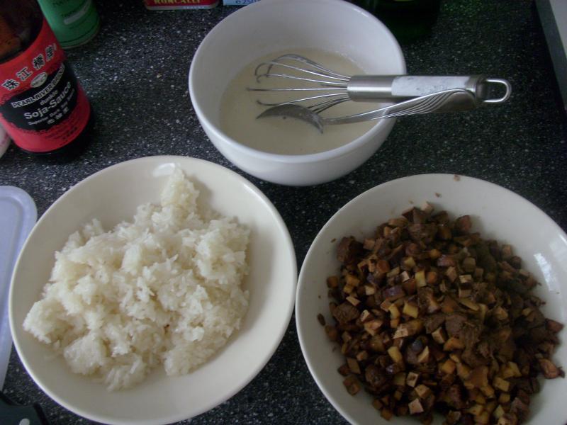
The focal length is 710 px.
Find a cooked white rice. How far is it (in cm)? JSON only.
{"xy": [144, 292], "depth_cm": 54.1}
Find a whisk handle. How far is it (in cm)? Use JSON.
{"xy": [420, 86], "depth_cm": 52.8}
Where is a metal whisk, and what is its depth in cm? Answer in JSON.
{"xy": [365, 90], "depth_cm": 55.3}
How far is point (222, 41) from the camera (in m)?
0.618
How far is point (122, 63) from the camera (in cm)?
72.9
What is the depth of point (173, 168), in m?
0.603
